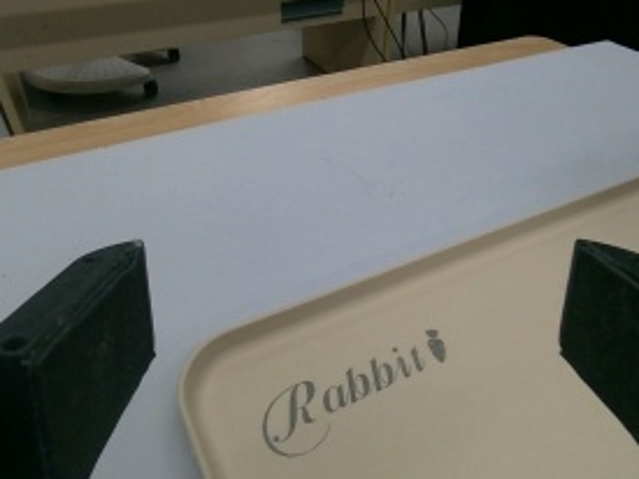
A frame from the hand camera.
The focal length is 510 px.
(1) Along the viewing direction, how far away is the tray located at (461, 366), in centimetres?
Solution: The tray located at (461, 366) sits about 24.6 centimetres away.
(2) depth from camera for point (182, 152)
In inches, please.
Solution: Somewhere near 15.7 inches.
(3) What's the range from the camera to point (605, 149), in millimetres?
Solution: I'd estimate 414 millimetres.
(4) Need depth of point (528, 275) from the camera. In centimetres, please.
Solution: 29.7 centimetres, roughly.
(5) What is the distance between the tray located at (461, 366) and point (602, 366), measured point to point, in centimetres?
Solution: 16.7 centimetres or so.
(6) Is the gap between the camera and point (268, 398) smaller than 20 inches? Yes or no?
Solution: yes
